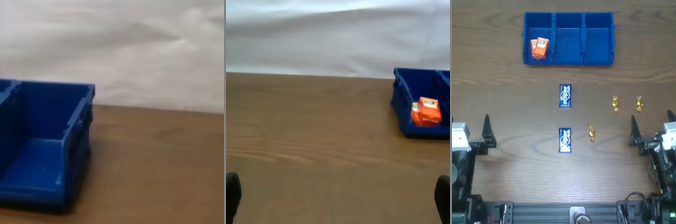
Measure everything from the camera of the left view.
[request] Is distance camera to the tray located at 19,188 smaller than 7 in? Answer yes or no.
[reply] no
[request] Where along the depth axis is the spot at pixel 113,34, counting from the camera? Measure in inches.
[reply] 21.7 in
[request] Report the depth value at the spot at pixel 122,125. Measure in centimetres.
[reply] 56.3 cm
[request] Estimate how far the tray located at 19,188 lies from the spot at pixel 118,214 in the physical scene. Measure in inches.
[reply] 3.9 in
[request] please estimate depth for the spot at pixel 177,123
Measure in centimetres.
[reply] 57.0 cm
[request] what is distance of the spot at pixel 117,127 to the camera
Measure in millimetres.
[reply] 559 mm
